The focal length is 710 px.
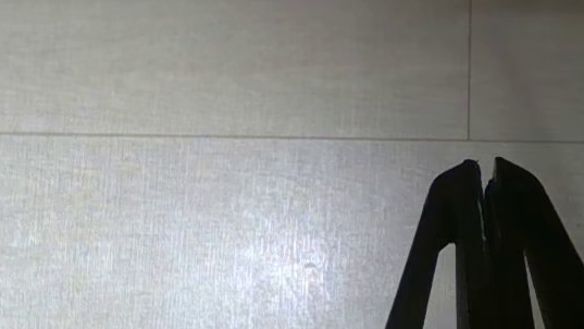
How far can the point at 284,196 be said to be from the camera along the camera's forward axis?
655 millimetres

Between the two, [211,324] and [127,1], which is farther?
[127,1]

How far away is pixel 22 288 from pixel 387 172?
1.151 feet

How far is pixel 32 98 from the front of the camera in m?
0.72

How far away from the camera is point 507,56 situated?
0.63 metres

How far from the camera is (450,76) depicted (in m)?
0.64

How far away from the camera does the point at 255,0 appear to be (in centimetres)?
68.8

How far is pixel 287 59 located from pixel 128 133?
162 mm

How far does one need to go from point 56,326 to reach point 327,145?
0.973 ft

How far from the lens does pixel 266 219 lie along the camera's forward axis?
656 millimetres

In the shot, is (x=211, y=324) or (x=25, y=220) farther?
(x=25, y=220)

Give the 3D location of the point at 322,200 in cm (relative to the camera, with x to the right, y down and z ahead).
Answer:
(3.0, 3.3, 64.8)

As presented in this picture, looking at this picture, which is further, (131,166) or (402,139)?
(131,166)

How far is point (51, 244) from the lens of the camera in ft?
2.28

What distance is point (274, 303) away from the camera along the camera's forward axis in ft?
2.11

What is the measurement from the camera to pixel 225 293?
65.3cm

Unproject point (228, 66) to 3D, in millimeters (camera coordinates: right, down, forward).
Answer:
(-54, -89, 684)

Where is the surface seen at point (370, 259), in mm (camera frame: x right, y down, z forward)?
(71, 84, 631)

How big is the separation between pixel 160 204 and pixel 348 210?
17.3 centimetres

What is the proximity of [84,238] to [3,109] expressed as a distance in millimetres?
145

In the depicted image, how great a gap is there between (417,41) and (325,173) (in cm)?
14.7
